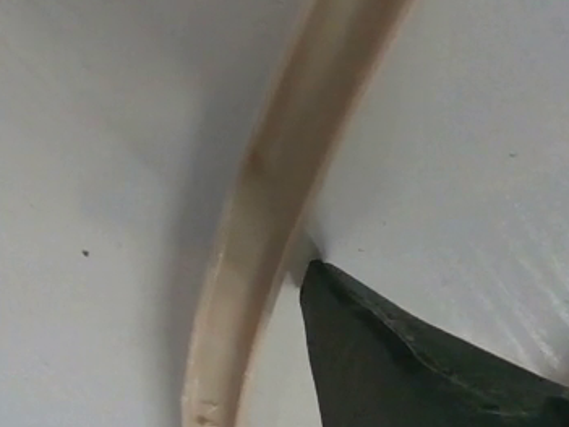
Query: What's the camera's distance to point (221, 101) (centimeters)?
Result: 13.0 centimeters
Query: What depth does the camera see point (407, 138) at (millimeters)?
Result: 128 millimeters
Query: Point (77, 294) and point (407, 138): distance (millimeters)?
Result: 93 millimeters
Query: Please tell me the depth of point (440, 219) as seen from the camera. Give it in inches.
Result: 5.4 inches
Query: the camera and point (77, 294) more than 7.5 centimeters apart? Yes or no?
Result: Yes
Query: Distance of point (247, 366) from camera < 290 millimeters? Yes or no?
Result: Yes
